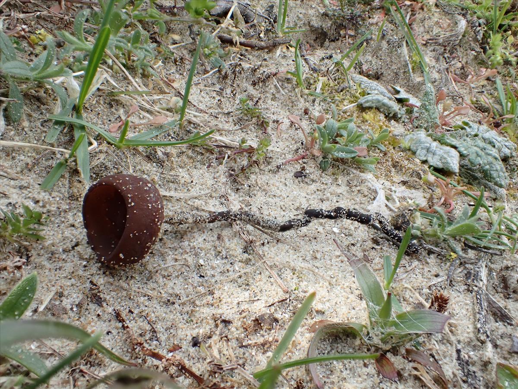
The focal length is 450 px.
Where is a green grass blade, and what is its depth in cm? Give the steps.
Location: (316, 361)
Edges: (253, 374), (378, 352)
Size in pixels = sqrt((378 - 253)^2 + (374 - 352)^2) = 127 px
Real size: about 2.5 cm
Depth = focal length * real size / size in pixels = 450 * 2.5 / 127 = 8.9 cm
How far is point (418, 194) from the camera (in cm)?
14.6
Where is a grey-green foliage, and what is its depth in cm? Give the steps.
Location: (477, 155)
Edges: (431, 134), (508, 180)
Size in pixels = sqrt((508 - 431)^2 + (180 - 134)^2) = 90 px
Real size: about 3.0 cm
Depth = focal length * real size / size in pixels = 450 * 3.0 / 90 = 15.0 cm
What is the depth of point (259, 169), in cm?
14.5
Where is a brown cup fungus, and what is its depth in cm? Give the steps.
Location: (122, 218)
Edges: (117, 265), (127, 174)
Size in pixels = sqrt((127 - 117)^2 + (265 - 174)^2) = 92 px
Real size: about 2.3 cm
Depth = focal length * real size / size in pixels = 450 * 2.3 / 92 = 11.2 cm
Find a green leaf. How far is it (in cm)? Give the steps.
Location: (130, 141)
Edges: (48, 116), (211, 133)
Size in pixels = sqrt((211 - 48)^2 + (133 - 116)^2) = 164 px
Real size: about 4.5 cm
Depth = focal length * real size / size in pixels = 450 * 4.5 / 164 = 12.3 cm
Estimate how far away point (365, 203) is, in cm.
14.2
